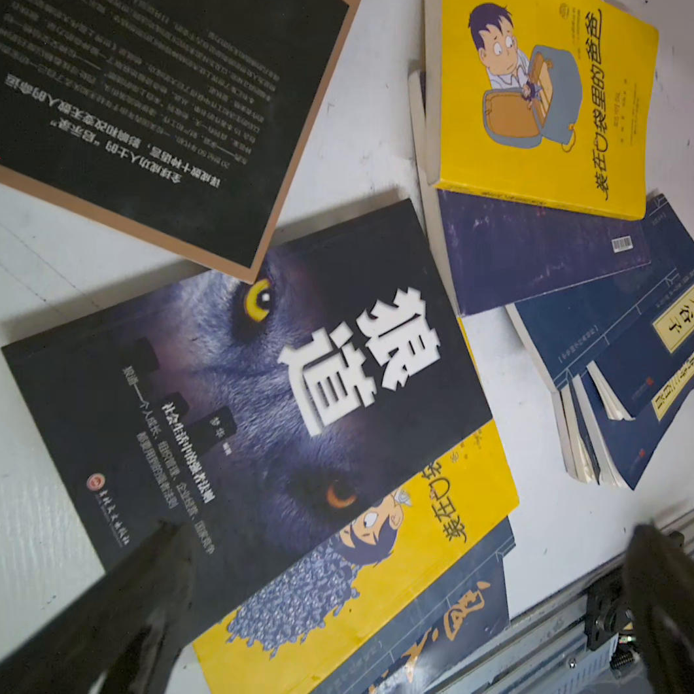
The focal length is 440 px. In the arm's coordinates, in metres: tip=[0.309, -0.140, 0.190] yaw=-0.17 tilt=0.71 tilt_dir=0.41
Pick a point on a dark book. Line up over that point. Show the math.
Dark book: pixel (99, 54)
Where the gripper would land: (229, 381)
Offset right in the image ≈ -0.045 m
Offset up in the image ≈ 0.137 m
Image right, in the arm's axes = (cos(yaw), sin(yaw)) = (cos(-0.17), sin(-0.17)) = (0.986, -0.169)
Image up, in the arm's axes = (-sin(yaw), cos(yaw)) = (0.169, 0.986)
Move = offset right × image right + offset up × image up = -0.045 × (0.986, -0.169) + 0.137 × (0.169, 0.986) = (-0.021, 0.143) m
Goal = tip + move = (0.309, -0.140) + (-0.021, 0.143) = (0.288, 0.003) m
Length of the move = √((-0.021)² + 0.143²) = 0.145 m
Lined up before the move (within 0.02 m)? 0.145 ≥ 0.02, so no
